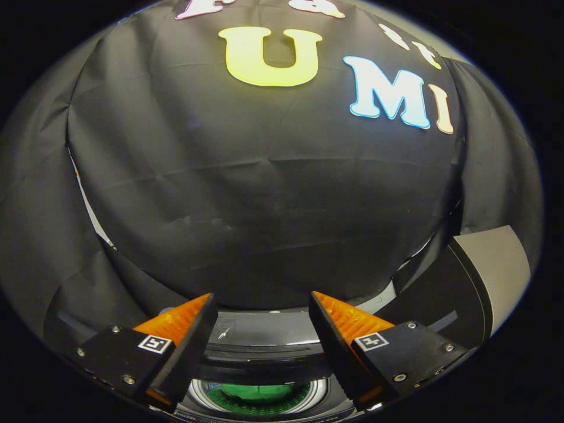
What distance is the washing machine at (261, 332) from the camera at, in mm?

roughly 266 mm

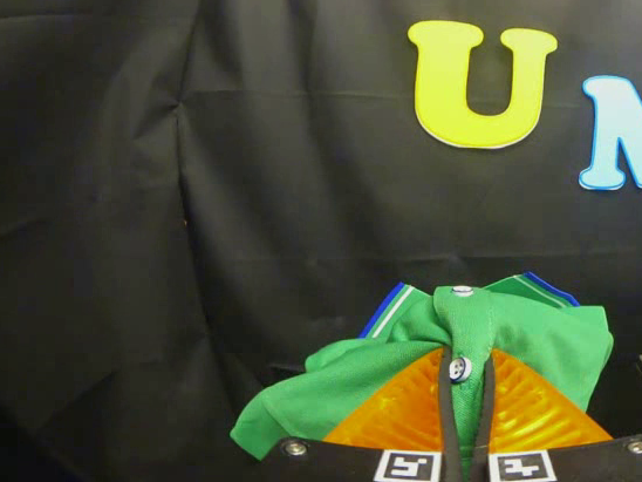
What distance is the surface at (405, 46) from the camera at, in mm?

roughly 675 mm

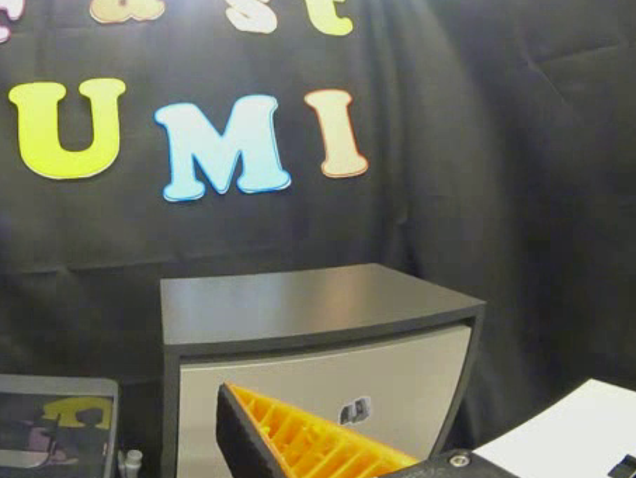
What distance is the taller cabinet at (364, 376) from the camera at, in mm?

roughly 536 mm

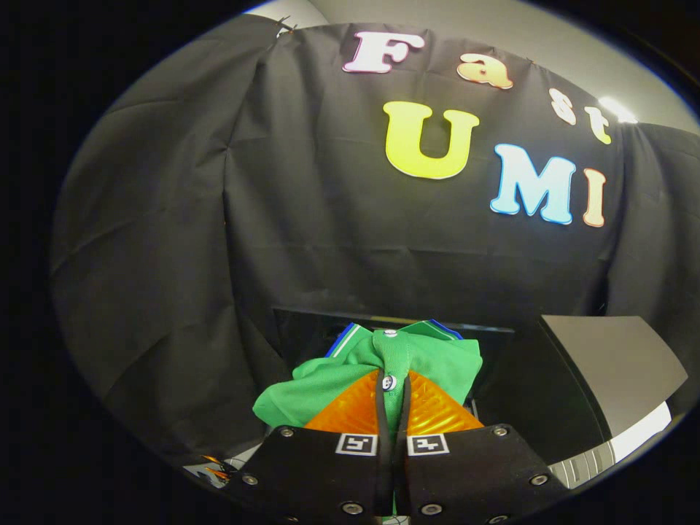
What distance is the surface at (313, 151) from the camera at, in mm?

roughly 640 mm

